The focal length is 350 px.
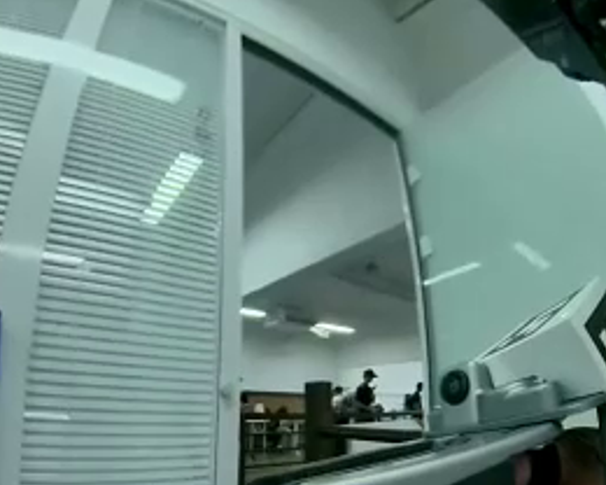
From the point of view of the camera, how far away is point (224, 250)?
0.842m

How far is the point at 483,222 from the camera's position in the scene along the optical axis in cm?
137.0

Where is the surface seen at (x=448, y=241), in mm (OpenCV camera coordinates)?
(588, -18, 1470)

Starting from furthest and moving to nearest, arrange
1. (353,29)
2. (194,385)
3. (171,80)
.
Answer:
(353,29), (171,80), (194,385)

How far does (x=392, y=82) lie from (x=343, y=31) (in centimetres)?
36.5

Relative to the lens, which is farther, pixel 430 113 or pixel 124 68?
pixel 430 113

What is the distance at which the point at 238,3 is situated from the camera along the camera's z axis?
1.314 m

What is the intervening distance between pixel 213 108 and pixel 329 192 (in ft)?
6.168

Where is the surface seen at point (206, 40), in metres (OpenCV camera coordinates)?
(-0.283, -0.684, 1.119)

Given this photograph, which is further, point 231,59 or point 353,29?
point 353,29

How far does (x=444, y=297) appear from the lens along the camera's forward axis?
1423mm

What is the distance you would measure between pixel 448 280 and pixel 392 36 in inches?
70.34

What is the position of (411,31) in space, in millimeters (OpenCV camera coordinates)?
(804, -1485, 2477)

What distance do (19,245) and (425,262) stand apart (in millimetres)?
1441

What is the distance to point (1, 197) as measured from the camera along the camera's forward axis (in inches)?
21.03

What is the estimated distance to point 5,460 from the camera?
1.211 feet

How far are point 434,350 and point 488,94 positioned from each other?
1.051m

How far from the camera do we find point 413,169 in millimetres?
1683

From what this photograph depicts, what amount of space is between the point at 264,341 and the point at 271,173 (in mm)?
2089

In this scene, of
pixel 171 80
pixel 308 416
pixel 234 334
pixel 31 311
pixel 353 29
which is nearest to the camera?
pixel 31 311

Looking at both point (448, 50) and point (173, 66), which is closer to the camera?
point (173, 66)

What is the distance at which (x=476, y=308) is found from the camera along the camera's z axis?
1.306 metres

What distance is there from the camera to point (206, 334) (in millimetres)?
732
